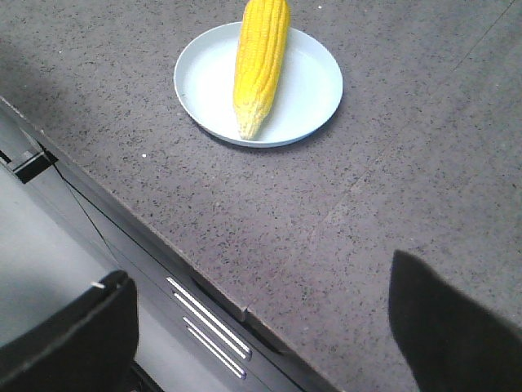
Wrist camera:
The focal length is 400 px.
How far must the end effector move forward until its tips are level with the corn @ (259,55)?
around 33.4 cm
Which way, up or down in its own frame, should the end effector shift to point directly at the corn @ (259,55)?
up
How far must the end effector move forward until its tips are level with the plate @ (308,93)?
around 36.4 cm
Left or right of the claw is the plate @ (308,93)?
right
